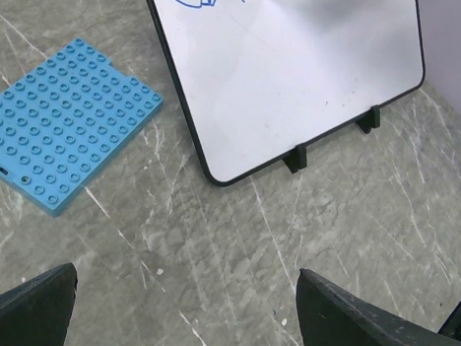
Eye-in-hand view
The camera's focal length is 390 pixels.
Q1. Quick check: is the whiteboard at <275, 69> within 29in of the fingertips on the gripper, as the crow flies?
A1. yes

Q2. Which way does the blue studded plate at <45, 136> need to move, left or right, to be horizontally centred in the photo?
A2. right

